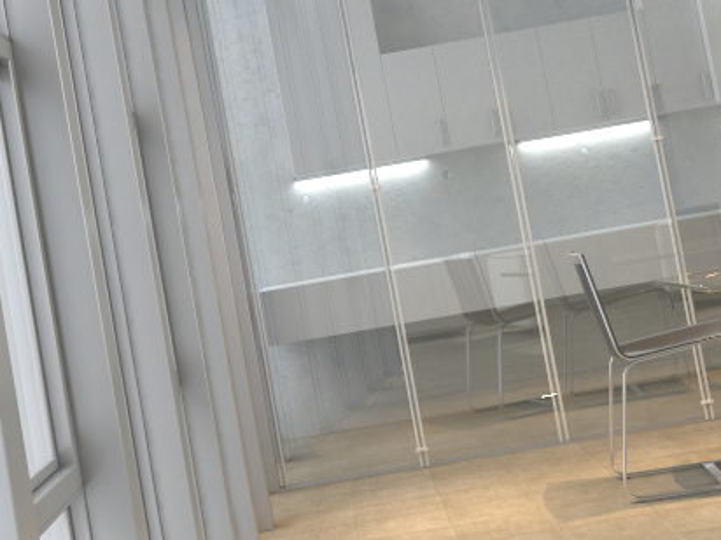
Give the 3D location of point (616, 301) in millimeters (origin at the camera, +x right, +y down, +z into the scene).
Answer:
(1189, 140, 7368)

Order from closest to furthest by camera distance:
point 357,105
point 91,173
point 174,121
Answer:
point 91,173 < point 174,121 < point 357,105

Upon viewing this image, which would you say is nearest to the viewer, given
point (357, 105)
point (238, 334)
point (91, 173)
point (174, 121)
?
point (91, 173)

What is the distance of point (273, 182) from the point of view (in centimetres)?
733

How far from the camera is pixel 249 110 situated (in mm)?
7325

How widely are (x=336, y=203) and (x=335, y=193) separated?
0.05 m

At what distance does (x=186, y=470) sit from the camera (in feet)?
12.0

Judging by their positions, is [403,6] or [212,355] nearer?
[212,355]

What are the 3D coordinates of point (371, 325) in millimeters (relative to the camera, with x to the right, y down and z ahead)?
(50, 258, 7331)

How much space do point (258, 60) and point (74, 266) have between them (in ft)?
15.3

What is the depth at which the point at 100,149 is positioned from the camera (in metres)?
3.64

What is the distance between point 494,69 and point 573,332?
1.29m

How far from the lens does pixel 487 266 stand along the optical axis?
7.36 metres

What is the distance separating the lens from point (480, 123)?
735 centimetres

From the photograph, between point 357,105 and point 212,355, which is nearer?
point 212,355

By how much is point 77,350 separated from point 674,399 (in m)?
5.04

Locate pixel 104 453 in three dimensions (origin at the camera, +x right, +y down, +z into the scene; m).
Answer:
(-0.45, 0.32, 2.75)

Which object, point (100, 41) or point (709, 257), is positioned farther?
point (709, 257)

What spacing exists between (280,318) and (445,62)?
56.8 inches

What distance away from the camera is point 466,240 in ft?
24.1

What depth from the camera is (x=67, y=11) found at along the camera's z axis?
3625 mm

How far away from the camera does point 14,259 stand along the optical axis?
2.64 meters

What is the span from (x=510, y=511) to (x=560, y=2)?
2.56 meters
